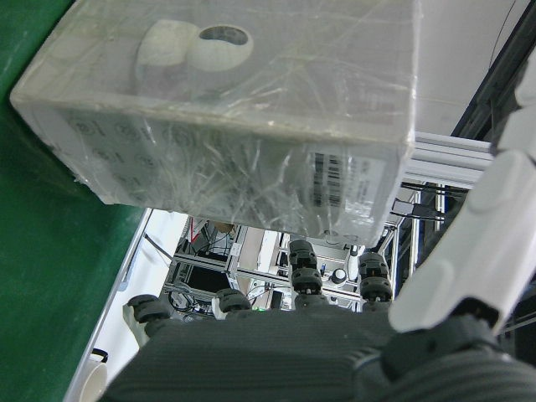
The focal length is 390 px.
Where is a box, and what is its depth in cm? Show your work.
Location: (260, 113)
Edges: (14, 106), (412, 123)
Size in pixels = √((412 − 14)² + (123 − 106)²) = 398 px
Physical size ≈ 16.9 cm
Distance = focal length × physical size / size in pixels = 390 × 16.9 / 398 = 16.6 cm
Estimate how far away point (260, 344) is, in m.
0.10
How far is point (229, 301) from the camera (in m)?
0.25
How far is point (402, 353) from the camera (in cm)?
9.5
